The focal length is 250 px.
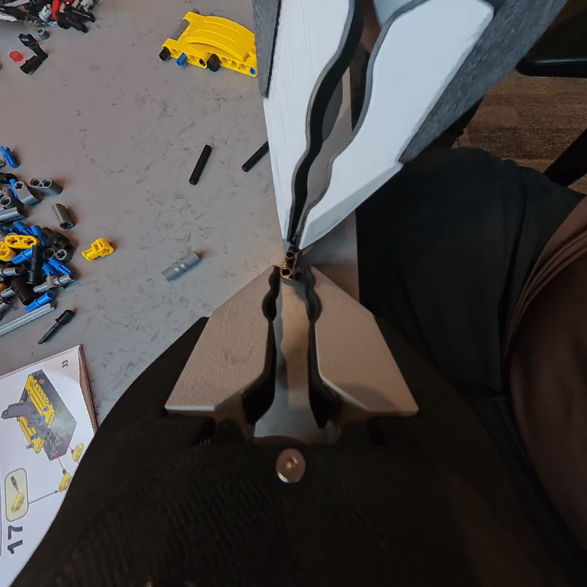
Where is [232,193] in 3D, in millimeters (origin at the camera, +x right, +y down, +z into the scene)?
(-42, -68, 169)

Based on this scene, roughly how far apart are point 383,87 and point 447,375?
0.856 ft

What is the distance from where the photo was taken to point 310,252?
157 millimetres

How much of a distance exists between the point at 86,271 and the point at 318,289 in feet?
0.495

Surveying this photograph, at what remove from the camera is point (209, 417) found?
0.206ft

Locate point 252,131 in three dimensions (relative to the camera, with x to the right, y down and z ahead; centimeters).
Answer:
(-3.0, -11.9, 18.1)

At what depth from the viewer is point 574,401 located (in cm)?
17.8

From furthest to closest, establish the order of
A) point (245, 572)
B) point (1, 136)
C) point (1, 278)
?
point (1, 136) > point (1, 278) > point (245, 572)

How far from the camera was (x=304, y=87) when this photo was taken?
0.093m

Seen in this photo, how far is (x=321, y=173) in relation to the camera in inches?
6.74

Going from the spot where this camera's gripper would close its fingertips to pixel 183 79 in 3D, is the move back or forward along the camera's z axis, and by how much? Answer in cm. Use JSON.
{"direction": "forward", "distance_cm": 4.1}

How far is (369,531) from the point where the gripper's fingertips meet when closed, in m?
0.124

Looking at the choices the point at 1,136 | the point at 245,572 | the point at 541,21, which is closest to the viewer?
the point at 245,572

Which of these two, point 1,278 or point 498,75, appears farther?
point 1,278

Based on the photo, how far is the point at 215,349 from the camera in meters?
0.081

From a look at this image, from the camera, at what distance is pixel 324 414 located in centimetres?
7.5

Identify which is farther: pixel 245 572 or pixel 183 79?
pixel 183 79

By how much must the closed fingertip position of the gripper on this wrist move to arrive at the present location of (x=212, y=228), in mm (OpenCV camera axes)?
(-53, -28, 11)

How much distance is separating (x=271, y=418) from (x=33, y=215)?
20.7cm

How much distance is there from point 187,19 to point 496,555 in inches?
12.93

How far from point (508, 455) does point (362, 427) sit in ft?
0.841

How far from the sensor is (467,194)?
245mm

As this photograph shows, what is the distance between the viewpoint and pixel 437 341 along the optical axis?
0.831 feet

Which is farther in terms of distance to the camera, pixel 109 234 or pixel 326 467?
pixel 109 234

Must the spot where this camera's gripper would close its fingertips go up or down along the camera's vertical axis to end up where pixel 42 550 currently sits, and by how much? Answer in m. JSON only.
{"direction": "down", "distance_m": 0.059}

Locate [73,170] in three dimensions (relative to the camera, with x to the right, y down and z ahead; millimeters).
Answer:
(-156, -87, 175)

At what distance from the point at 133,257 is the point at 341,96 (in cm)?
15.5
